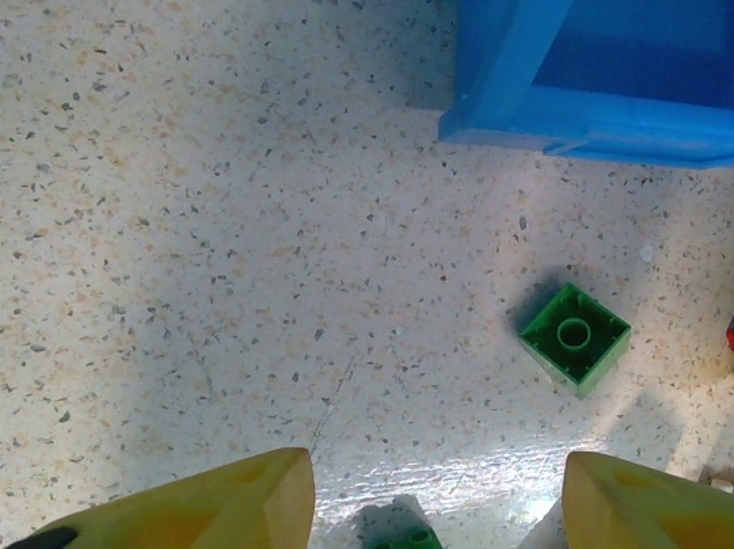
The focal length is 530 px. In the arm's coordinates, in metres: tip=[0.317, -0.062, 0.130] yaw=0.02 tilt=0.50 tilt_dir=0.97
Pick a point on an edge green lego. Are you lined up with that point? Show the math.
Edge green lego: at (575, 336)
Spot straight below the gripper: (347, 351)
Error right in the image: about 0.089 m
Error up in the image: about 0.004 m
Image right, in the arm's axes = (cos(yaw), sin(yaw)) = (cos(0.02), sin(0.02)) = (1.000, 0.020)
Image up, in the arm's axes = (-sin(yaw), cos(yaw)) = (-0.020, 1.000)
Move = error right * image right + error up * image up = 0.089 * (1.000, 0.020) + 0.004 * (-0.020, 1.000) = (0.089, 0.006) m
New position = tip + move = (0.317, -0.062) + (0.089, 0.006) = (0.406, -0.056) m
Length of the move = sqrt(0.089^2 + 0.006^2) = 0.089 m
Lined up (within 0.02 m)? 0.089 >= 0.02, so no
